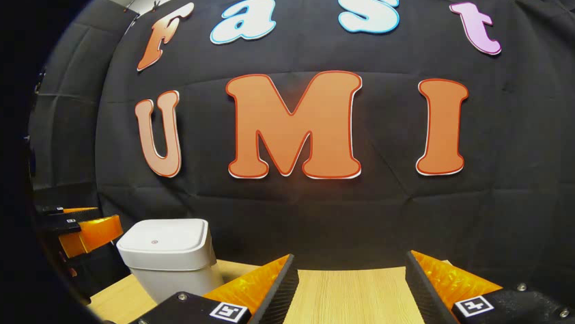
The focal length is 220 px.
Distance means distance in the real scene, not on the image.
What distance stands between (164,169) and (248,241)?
0.379m

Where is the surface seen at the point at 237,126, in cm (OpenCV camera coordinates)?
(-13.7, -10.5, 58.0)

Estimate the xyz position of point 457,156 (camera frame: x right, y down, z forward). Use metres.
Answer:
(0.453, -0.017, 0.462)

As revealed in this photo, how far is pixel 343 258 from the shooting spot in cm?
61.1

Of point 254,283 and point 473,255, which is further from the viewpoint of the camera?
point 473,255

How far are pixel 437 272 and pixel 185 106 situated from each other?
708mm

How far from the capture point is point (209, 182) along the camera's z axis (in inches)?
25.05

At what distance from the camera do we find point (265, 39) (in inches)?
21.32

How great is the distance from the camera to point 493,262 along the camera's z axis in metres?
0.467

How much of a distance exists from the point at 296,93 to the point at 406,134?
0.990 feet

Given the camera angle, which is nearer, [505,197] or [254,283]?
[254,283]

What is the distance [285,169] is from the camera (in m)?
0.569

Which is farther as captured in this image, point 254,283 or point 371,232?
point 371,232

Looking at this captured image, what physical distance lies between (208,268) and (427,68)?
2.435 ft

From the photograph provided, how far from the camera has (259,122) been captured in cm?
56.1

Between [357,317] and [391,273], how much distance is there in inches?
9.87

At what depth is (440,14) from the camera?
0.411 meters

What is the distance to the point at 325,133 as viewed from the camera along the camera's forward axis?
526 millimetres

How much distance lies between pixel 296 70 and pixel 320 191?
36.4cm

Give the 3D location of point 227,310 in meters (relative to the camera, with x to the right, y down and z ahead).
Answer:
(-0.031, 0.070, 0.071)

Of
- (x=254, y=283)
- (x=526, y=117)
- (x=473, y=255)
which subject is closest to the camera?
(x=254, y=283)

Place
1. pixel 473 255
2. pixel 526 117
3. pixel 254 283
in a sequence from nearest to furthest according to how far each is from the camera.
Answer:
pixel 254 283 → pixel 526 117 → pixel 473 255

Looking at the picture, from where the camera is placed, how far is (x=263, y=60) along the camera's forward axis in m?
0.547
